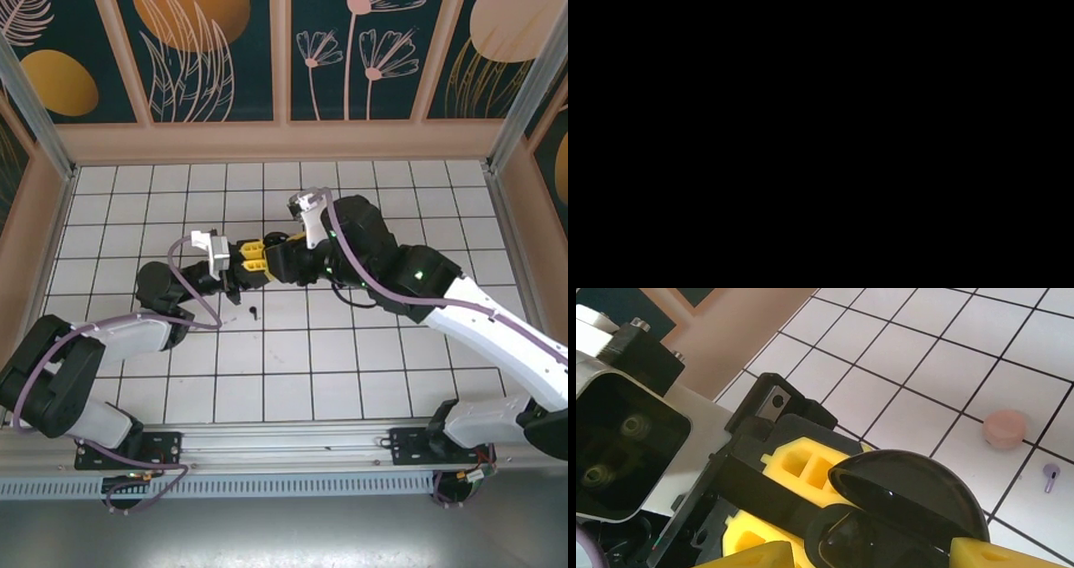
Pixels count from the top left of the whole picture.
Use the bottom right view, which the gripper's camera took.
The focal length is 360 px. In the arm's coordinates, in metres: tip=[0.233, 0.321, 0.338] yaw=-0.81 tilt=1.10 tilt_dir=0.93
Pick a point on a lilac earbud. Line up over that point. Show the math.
Lilac earbud: at (1050, 474)
Going straight down, the gripper lands at: (878, 564)
Error right in the picture ≈ 0.108 m
Error up in the picture ≈ 0.155 m
Picture right, in the arm's axes = (cos(yaw), sin(yaw)) = (cos(-0.81), sin(-0.81)) = (0.689, -0.724)
Picture up, in the arm's axes = (-sin(yaw), cos(yaw)) = (0.724, 0.689)
Move = error right * picture right + error up * picture up = 0.108 * (0.689, -0.724) + 0.155 * (0.724, 0.689) = (0.187, 0.029) m
Goal = tip + move = (0.233, 0.321) + (0.187, 0.029) = (0.420, 0.350) m
Distance to move = sqrt(0.187^2 + 0.029^2) = 0.189 m
Lined up before moving (within 0.02 m)? 0.189 >= 0.02, so no
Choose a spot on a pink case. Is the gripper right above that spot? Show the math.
Pink case: at (1004, 428)
Going straight down, the gripper lands at: (878, 564)
Error right in the picture ≈ 0.073 m
Error up in the picture ≈ 0.216 m
Picture right, in the arm's axes = (cos(yaw), sin(yaw)) = (cos(-0.81), sin(-0.81)) = (0.689, -0.724)
Picture up, in the arm's axes = (-sin(yaw), cos(yaw)) = (0.724, 0.689)
Move = error right * picture right + error up * picture up = 0.073 * (0.689, -0.724) + 0.216 * (0.724, 0.689) = (0.207, 0.096) m
Goal = tip + move = (0.233, 0.321) + (0.207, 0.096) = (0.440, 0.417) m
Distance to move = sqrt(0.207^2 + 0.096^2) = 0.228 m
Lined up (within 0.02 m)? 0.228 >= 0.02, so no
